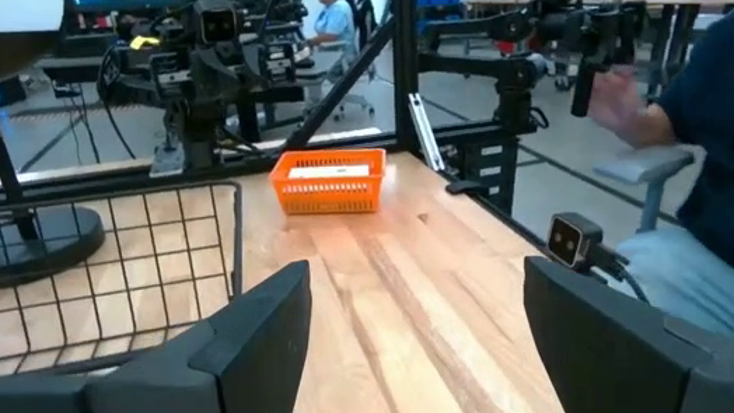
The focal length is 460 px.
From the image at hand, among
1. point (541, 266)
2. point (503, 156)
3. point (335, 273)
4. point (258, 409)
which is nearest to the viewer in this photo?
point (258, 409)

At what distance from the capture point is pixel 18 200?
529 mm

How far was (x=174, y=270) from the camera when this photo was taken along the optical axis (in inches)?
20.03

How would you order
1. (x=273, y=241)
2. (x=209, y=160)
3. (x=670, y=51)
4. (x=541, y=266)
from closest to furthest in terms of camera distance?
1. (x=541, y=266)
2. (x=273, y=241)
3. (x=209, y=160)
4. (x=670, y=51)

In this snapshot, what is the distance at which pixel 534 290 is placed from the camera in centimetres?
10.0

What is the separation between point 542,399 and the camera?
327mm

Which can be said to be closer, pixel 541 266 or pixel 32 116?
pixel 541 266

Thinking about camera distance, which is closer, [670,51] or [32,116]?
[670,51]

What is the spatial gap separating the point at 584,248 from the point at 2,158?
24.95 inches

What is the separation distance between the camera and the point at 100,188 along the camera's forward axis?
702mm

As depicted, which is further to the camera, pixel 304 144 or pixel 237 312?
pixel 304 144

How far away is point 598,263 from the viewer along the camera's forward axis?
0.452 meters

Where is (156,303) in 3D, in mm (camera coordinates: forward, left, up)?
(457, 211, -96)

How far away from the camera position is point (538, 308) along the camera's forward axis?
0.318 feet

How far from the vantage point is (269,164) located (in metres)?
0.779

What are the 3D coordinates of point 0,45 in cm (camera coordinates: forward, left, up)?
(43.3, 35.4, 15.6)

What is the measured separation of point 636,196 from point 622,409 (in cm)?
265.8

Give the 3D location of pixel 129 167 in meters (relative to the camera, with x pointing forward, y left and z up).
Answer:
(0.774, 0.406, 0.067)

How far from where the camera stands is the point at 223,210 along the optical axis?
646 millimetres

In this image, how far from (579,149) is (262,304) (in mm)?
3311

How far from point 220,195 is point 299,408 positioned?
433 millimetres

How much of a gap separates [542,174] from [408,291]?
2.468m

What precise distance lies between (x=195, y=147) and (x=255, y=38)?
23.0 cm
